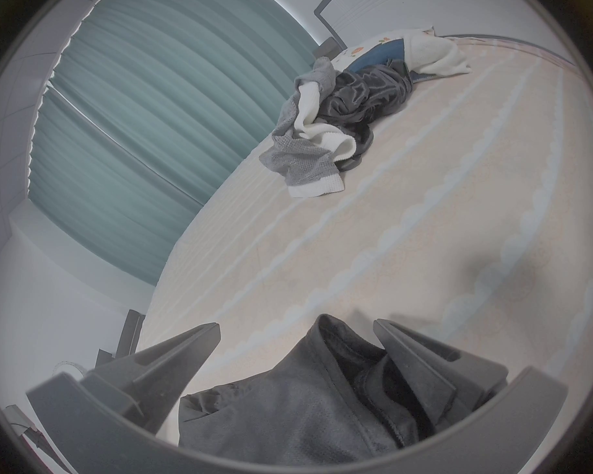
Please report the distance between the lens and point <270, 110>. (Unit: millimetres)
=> About 1152 mm.
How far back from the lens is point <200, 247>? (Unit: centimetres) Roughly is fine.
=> The depth is 54 cm.
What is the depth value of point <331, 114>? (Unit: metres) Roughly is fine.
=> Somewhere near 0.20 m.
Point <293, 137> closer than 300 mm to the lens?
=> yes
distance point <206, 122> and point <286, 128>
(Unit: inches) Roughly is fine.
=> ~53 in
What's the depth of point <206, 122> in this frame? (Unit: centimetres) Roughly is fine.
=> It's 108 cm away.
